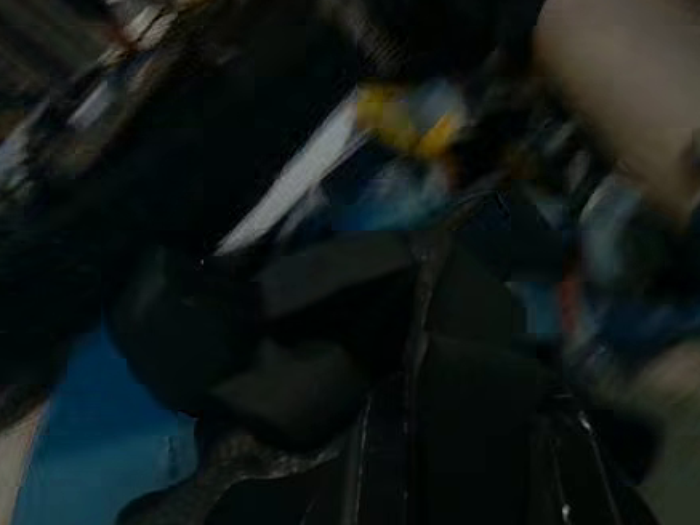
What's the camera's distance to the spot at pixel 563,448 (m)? The camera is 0.074 m from the spot at pixel 563,448.
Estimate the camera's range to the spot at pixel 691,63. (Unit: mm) Maybe 143 mm.
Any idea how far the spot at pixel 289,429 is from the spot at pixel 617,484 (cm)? ~5.4 cm
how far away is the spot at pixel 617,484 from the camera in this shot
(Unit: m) 0.070 m or so.
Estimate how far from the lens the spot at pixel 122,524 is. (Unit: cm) I'd estimate 11.1 cm.
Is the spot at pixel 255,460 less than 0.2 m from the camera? yes
